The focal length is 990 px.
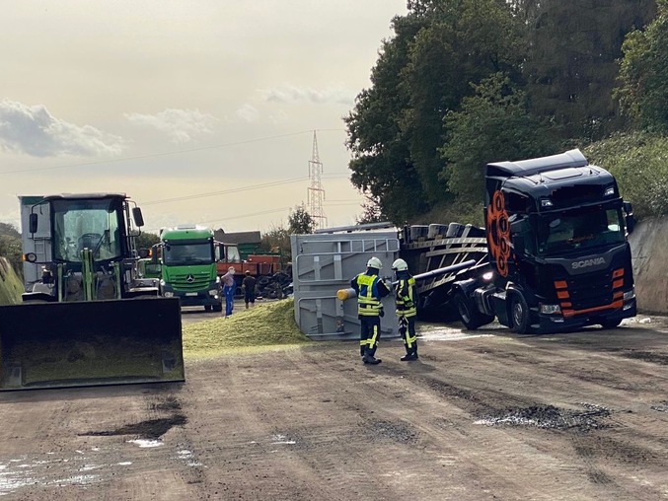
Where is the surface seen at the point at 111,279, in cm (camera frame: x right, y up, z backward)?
(-403, -53, -1791)

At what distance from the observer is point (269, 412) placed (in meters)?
11.5

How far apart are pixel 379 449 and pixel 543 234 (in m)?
11.4

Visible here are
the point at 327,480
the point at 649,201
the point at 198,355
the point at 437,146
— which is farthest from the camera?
the point at 437,146

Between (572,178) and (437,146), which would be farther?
(437,146)

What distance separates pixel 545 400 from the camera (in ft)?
37.2

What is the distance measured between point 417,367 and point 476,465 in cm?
707

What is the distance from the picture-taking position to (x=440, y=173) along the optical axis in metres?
47.2

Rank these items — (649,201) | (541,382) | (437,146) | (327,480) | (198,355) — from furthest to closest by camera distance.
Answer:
(437,146), (649,201), (198,355), (541,382), (327,480)

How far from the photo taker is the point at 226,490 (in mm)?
7747

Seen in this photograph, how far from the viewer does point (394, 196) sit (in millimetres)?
58186

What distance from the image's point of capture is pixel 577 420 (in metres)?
10.1

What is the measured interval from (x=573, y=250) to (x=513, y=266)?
147 centimetres

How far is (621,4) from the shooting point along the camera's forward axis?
44869 mm

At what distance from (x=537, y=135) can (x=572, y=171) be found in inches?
821

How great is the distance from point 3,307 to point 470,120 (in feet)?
96.8

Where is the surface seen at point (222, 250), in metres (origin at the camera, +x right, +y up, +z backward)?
(-4.49, 0.02, -39.94)

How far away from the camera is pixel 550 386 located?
1246cm

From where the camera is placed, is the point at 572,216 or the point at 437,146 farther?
the point at 437,146

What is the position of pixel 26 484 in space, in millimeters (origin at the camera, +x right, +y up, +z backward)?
(-2568, -1955, -8275)

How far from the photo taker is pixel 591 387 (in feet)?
40.1

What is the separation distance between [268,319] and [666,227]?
36.3ft

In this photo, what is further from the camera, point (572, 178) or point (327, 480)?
point (572, 178)
